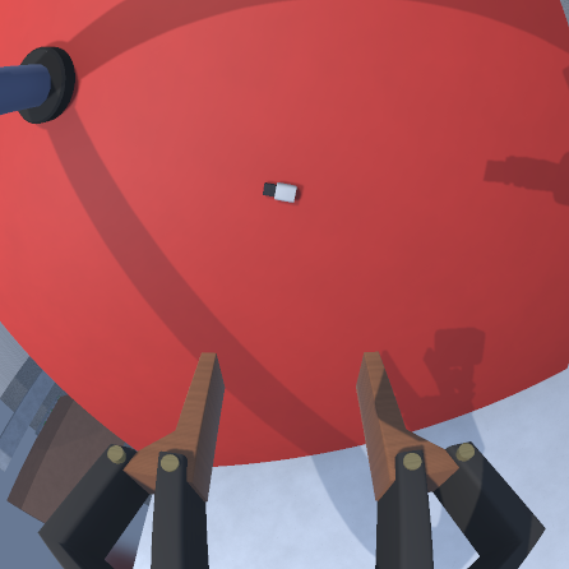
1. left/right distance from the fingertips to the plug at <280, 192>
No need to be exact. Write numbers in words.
One centimetre to the left
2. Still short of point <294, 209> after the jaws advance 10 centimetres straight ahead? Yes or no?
Yes
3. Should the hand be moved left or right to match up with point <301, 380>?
Right
